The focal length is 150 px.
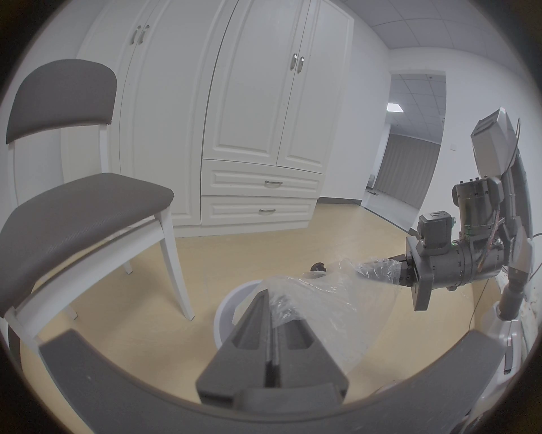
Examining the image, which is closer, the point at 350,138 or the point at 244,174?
the point at 244,174

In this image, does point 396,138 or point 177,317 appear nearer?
point 177,317

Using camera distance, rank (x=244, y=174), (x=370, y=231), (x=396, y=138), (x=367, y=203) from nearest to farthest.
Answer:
(x=244, y=174), (x=370, y=231), (x=367, y=203), (x=396, y=138)

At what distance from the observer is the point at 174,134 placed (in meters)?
0.52

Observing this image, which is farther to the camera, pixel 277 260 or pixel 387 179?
pixel 387 179

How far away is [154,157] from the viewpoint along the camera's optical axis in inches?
20.55

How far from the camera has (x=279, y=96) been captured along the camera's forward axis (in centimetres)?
61.6

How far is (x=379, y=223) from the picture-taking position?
65.40 inches

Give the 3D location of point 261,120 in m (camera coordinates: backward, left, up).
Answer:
(-0.649, 0.044, 0.485)

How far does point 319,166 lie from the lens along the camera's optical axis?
36.30 inches

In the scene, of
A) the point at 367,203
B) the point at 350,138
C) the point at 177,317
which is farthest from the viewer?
the point at 367,203

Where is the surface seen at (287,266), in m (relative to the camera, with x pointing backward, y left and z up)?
(-0.737, -0.086, -0.254)

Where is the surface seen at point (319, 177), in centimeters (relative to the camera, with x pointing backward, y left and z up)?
(-96.2, -33.8, 27.6)

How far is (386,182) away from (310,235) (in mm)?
6220

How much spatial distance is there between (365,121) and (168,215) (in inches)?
93.41

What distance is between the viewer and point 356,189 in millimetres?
2113

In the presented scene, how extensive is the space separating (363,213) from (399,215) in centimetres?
137.4

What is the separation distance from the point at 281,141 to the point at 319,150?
284 mm

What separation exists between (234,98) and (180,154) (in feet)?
1.16

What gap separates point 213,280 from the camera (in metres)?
0.57

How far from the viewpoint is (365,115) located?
150.5 centimetres

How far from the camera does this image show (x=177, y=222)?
71.3cm

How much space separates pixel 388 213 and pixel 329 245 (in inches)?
90.01
